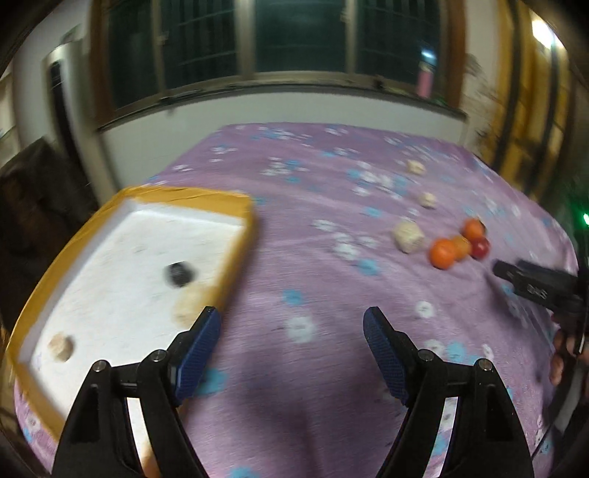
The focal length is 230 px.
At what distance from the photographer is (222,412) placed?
0.122 meters

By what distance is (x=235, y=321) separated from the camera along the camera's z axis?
0.177m

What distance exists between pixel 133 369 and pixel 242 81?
57.91 inches

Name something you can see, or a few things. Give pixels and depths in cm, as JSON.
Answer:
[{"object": "dark fruit", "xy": [179, 274], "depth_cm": 19.0}, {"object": "purple flowered cloth", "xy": [313, 228], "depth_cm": 26.0}]

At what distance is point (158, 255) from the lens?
0.225 metres

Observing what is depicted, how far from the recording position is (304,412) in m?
0.124

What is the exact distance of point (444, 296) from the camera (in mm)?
185

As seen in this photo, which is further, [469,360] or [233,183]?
[233,183]

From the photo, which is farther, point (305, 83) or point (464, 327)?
point (305, 83)

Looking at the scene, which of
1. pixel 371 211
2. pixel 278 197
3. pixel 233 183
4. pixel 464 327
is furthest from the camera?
pixel 233 183

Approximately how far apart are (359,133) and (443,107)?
2.926 ft

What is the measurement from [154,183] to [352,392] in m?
0.419

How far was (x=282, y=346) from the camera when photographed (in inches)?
6.38

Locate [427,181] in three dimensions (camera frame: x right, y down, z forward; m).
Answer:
(0.240, -0.120, 0.340)

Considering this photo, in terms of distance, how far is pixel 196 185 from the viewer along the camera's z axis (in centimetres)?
33.7

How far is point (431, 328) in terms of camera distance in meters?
0.162

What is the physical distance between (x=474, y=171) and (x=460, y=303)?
41.7cm

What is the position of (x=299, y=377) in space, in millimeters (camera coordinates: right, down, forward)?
(5, 92, 143)
